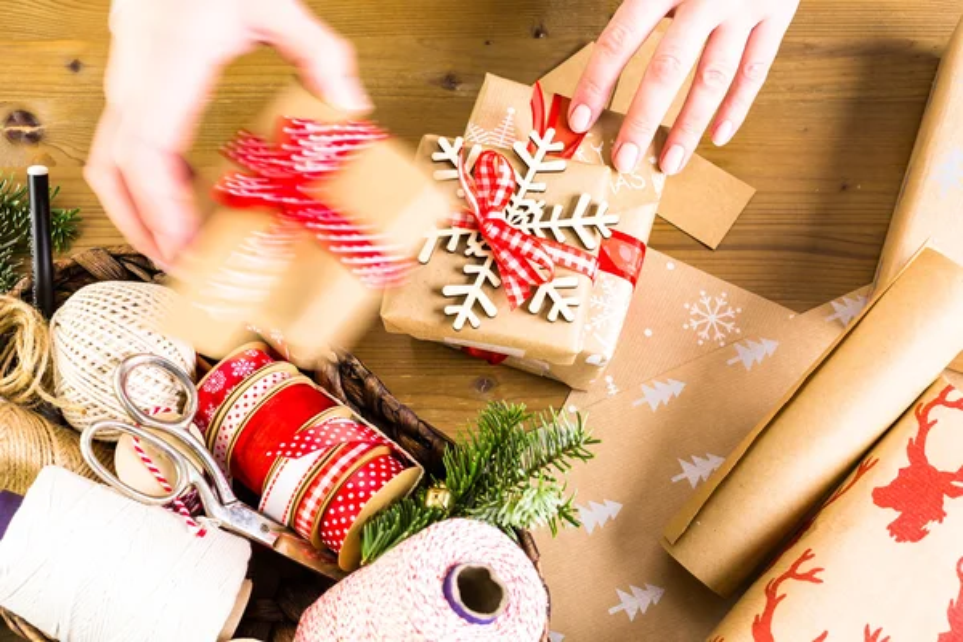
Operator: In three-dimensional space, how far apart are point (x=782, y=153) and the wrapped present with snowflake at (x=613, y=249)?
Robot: Roughly 4.4 inches.
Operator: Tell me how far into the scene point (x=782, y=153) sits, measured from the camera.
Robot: Roughly 26.6 inches.
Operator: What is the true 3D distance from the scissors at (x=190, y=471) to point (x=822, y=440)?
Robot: Roughly 10.4 inches.
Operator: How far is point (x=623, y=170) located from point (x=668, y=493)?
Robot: Roughly 6.0 inches.
